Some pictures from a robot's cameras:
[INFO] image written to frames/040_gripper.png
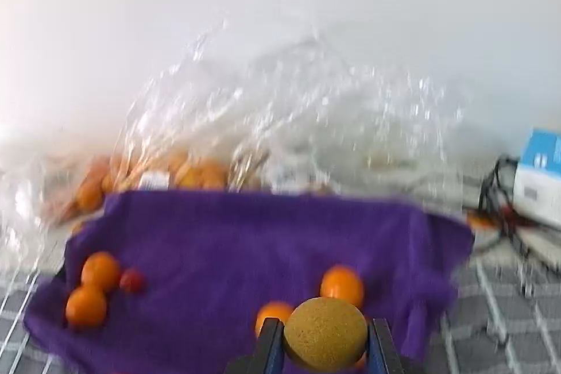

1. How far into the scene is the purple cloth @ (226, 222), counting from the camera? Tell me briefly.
In this image, the depth of the purple cloth @ (226, 222) is roughly 35.0 centimetres.
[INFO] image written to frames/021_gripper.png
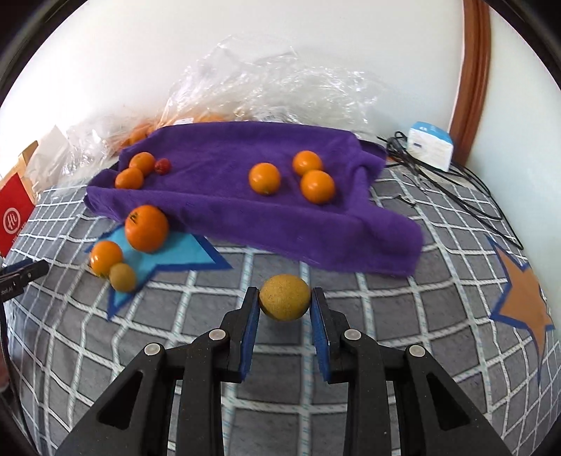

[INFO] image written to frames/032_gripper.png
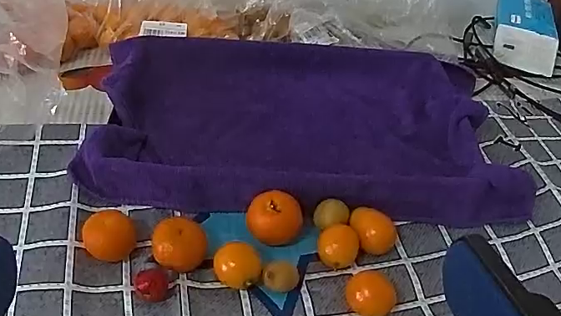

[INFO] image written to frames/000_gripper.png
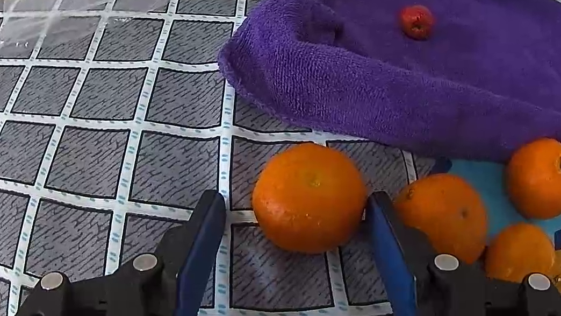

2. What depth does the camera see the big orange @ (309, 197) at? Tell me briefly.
The big orange @ (309, 197) appears at a camera distance of 10.1 centimetres.
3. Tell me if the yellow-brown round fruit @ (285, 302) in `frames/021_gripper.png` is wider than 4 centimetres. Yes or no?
no
